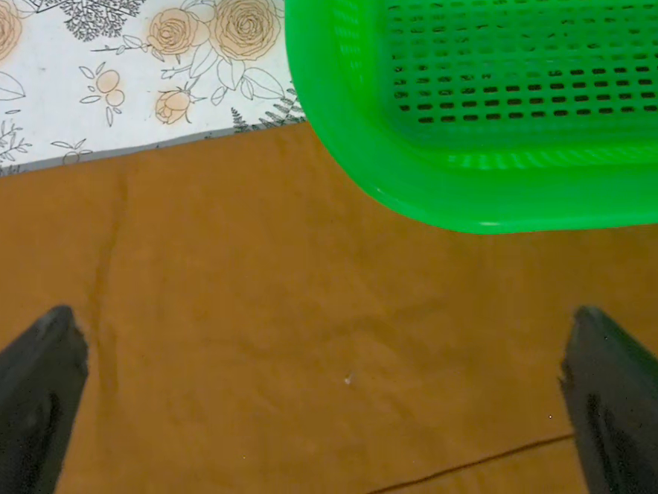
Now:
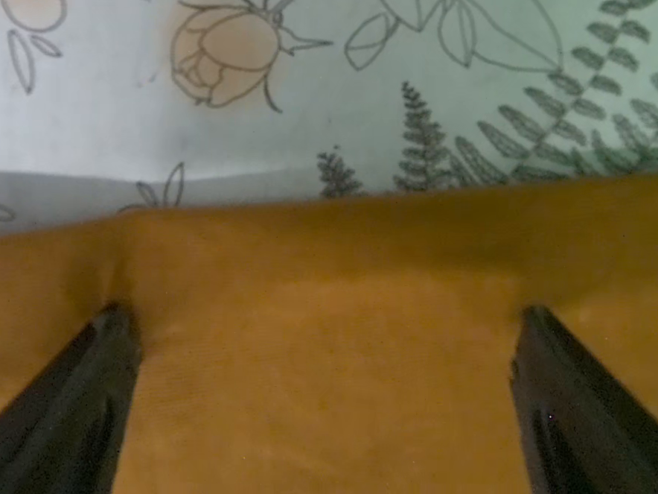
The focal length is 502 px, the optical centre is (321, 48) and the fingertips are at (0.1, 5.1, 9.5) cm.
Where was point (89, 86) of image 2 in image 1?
[129, 121]
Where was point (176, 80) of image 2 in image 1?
[156, 116]
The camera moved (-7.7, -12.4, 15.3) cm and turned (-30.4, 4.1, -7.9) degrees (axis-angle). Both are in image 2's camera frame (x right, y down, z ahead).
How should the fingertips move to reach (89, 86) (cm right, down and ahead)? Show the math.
In image 1: (129, 121)
Lens distortion: small
Corrected for the turn = (129, 121) rotated by (30.4, -4.1, 7.9) degrees = (78, -192)
Disparity in y = -192 - 86 = -278 px
Pixels from centre = -192 - 48 = -240 px
Depth = (focal length · move down - pixels from centre · move ahead) / disparity = (502 · (-12.4) - (-240) · 15.3) / (-278) = (-6224.8 - (-3672)) / (-278) = -2552.8 / (-278) = 9.2 cm
Right of the camera = (x - centre x) · depth / focal length = (89 - 321) · 9.2 / 502 = -4.3 cm
Down from the camera = (y - centre y) · depth / focal length = (86 - 48) · 9.2 / 502 = 0.7 cm
From the fingertips = (right, down, depth) - fingertips = (-4.3, 0.7, 9.2) - (0.1, 5.1, 9.5) = (-4.4, -4.4, -0.3) cm
Between the fingers? no
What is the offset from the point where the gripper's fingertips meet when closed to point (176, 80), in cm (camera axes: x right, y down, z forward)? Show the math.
In image 1: (156, 116)
Lens distortion: small
Corrected for the turn = (156, 116) rotated by (30.4, -4.1, 7.9) degrees = (109, -194)
Disparity in y = -194 - 80 = -274 px
Pixels from centre = -194 - 48 = -242 px
Depth = (focal length · move down - pixels from centre · move ahead) / disparity = (502 · (-12.4) - (-242) · 15.3) / (-274) = (-6224.8 - (-3702.6)) / (-274) = -2522.2 / (-274) = 9.2 cm
Right of the camera = (x - centre x) · depth / focal length = (176 - 321) · 9.2 / 502 = -2.7 cm
Down from the camera = (y - centre y) · depth / focal length = (80 - 48) · 9.2 / 502 = 0.6 cm
From the fingertips = (right, down, depth) - fingertips = (-2.7, 0.6, 9.2) - (0.1, 5.1, 9.5) = (-2.8, -4.5, -0.3) cm
Between the fingers? no
